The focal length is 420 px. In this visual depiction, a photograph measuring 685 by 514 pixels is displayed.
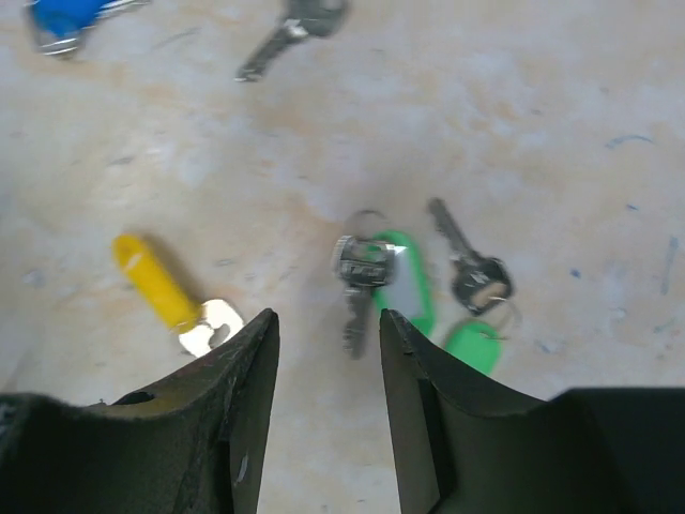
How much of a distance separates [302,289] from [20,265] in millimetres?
124

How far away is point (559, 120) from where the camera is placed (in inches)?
6.74

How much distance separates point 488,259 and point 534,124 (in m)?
0.06

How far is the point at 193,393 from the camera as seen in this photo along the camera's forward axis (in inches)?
2.95

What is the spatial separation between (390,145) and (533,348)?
0.11m

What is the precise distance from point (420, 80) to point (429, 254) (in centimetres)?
7.1

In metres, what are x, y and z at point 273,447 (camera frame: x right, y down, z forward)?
(-0.031, 0.083, 0.185)

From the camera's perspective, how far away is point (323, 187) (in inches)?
6.92

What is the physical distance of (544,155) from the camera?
0.566 ft

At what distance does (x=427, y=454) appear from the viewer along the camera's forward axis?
7.5 cm

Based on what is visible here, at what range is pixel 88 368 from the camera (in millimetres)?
185

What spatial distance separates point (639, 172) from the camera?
0.17 m

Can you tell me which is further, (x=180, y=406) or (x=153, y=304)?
(x=153, y=304)

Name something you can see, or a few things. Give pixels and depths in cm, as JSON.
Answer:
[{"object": "green keys", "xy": [401, 281], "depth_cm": 17.3}]

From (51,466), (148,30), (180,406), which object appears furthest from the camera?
(148,30)

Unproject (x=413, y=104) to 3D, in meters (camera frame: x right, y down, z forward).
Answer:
(0.029, -0.064, 0.172)

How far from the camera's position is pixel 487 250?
6.93 inches
